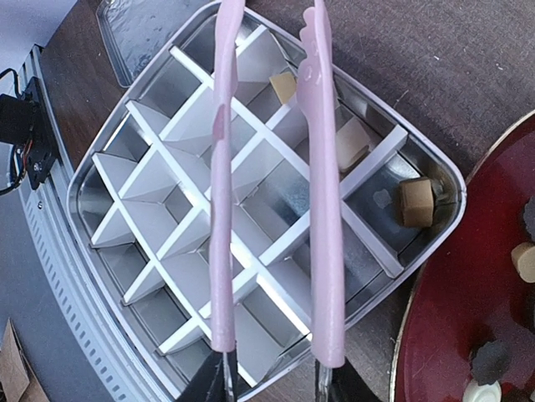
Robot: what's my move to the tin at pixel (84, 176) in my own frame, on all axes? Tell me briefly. 0.137 m left, 0.032 m up and 0.102 m forward in the hand's frame.
